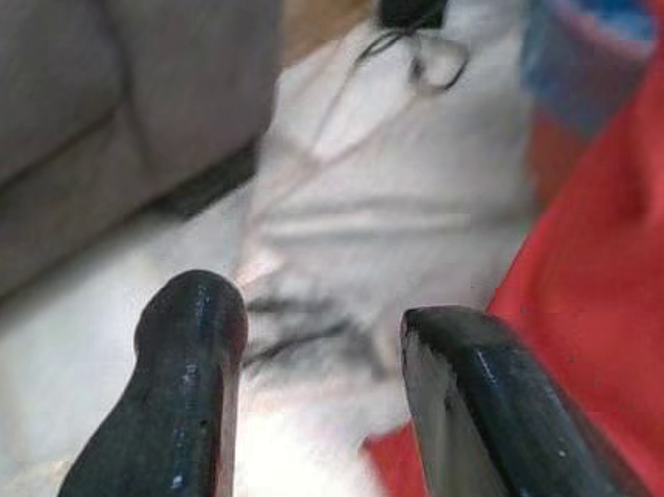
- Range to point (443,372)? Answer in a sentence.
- It's about 0.079 meters away.
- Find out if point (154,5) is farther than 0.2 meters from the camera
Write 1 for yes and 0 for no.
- 1
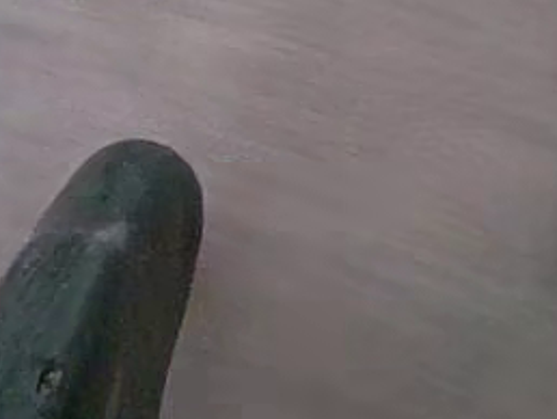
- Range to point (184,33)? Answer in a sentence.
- It's about 0.136 meters away.
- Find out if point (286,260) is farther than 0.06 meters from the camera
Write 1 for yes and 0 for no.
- 1
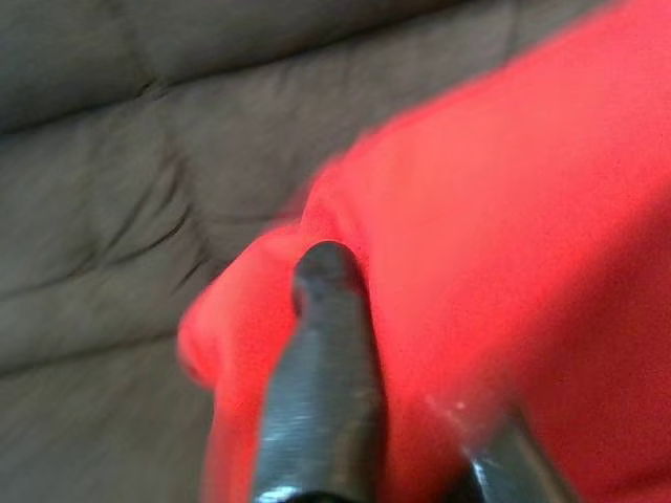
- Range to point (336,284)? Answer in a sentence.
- It's about 0.070 meters away.
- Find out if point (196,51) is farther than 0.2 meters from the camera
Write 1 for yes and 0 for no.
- 1
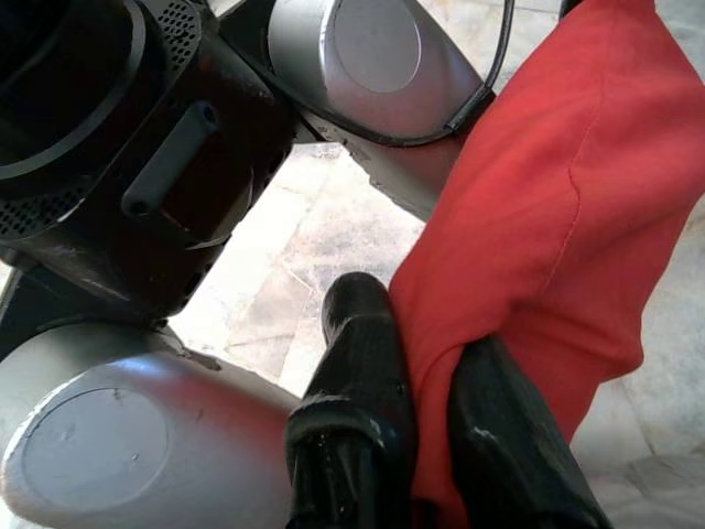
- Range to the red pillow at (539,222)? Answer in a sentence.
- It's about 0.076 meters away.
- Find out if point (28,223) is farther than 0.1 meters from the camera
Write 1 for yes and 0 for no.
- 1
